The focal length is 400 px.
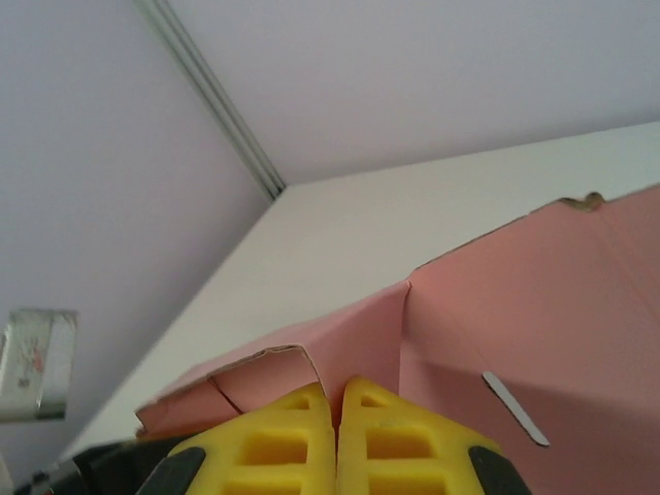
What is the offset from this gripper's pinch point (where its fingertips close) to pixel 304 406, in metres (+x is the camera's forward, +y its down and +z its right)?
(-0.013, -0.003, -0.006)

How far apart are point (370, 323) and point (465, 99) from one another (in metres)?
0.530

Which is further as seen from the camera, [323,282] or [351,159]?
[351,159]

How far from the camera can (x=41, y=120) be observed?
1.806ft

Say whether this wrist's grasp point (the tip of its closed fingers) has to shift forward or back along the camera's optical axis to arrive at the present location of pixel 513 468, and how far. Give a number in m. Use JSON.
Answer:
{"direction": "back", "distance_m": 0.035}

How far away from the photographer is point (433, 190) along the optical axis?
53.4cm

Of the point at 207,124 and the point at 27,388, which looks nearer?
the point at 27,388

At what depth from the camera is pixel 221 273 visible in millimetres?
651

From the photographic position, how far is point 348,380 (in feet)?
0.286

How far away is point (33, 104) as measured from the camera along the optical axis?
54.4 cm

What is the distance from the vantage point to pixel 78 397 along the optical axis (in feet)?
1.877

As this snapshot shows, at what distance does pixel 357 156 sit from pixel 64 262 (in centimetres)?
48.5

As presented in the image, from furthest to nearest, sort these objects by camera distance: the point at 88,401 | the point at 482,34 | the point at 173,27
the point at 173,27
the point at 88,401
the point at 482,34

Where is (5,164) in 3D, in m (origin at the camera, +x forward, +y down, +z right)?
(0.520, -0.107, -0.425)

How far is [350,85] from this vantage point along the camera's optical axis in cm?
61.3

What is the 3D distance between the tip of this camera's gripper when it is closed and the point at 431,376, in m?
0.037

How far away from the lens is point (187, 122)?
2.326ft

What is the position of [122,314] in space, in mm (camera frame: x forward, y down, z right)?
(621, 104, -325)

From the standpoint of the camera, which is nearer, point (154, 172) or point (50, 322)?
point (50, 322)

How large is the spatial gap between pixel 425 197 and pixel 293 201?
0.897 ft

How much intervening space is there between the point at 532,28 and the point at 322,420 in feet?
1.715

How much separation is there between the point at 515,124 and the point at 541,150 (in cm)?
7.4

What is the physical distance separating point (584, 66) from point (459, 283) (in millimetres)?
488

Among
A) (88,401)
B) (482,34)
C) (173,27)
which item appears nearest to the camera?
(482,34)

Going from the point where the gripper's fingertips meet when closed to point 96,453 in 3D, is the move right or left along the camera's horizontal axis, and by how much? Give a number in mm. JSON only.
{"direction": "left", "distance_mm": 98}

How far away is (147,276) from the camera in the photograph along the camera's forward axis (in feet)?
2.140

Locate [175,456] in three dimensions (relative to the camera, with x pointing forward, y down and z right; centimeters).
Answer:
(6.2, 3.2, -2.4)
